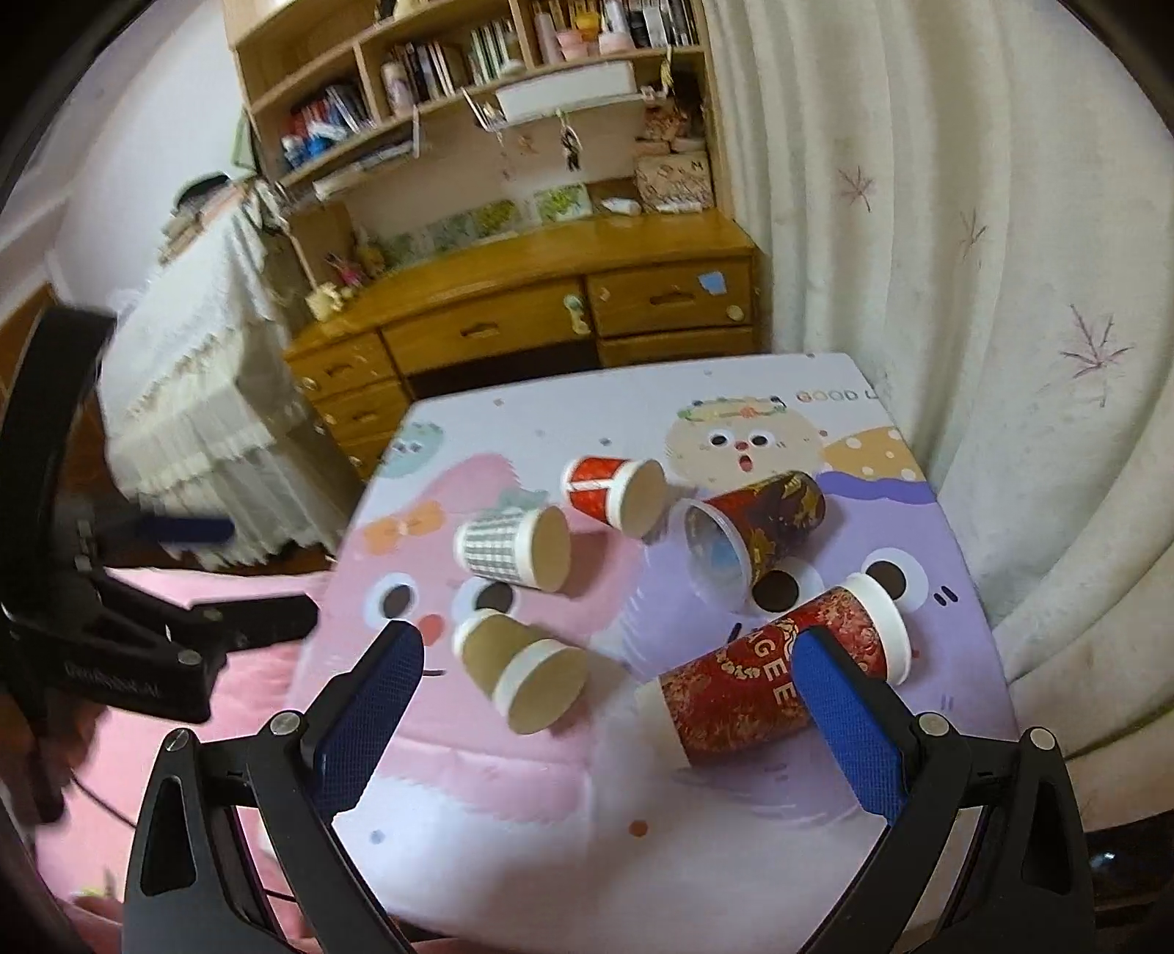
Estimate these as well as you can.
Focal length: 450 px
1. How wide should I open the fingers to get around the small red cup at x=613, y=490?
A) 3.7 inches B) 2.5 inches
B
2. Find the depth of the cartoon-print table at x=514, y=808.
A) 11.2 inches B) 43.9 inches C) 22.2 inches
A
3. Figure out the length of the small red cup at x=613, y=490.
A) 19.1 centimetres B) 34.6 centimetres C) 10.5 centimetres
C
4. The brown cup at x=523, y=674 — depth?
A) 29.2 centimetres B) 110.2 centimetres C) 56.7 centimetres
A
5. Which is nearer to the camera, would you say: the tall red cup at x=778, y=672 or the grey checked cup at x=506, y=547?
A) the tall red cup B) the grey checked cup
A
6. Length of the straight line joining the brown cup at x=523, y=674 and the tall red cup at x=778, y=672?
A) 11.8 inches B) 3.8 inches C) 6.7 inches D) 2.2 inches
C
